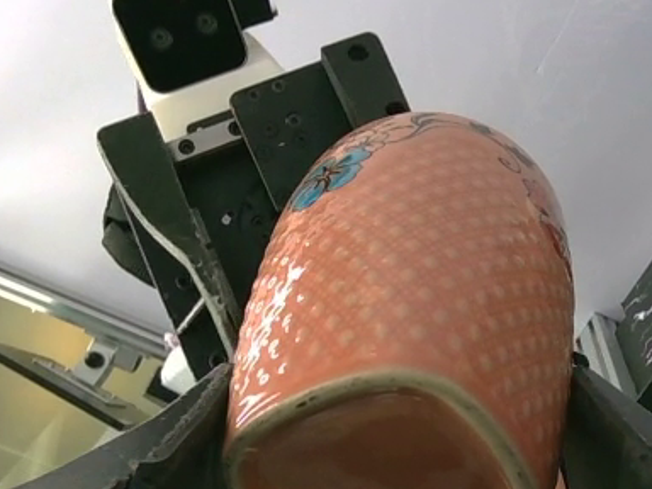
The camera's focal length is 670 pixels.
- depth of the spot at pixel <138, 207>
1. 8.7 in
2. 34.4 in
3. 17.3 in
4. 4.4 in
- 1
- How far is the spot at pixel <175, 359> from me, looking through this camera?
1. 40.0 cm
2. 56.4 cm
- 2
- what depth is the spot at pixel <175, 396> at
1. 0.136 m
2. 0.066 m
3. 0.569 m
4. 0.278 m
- 3
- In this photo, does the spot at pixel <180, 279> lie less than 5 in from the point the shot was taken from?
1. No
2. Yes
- 1
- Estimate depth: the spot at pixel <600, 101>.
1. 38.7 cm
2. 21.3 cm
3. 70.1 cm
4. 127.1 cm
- 3
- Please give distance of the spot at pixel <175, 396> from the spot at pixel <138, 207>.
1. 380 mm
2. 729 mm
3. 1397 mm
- 1
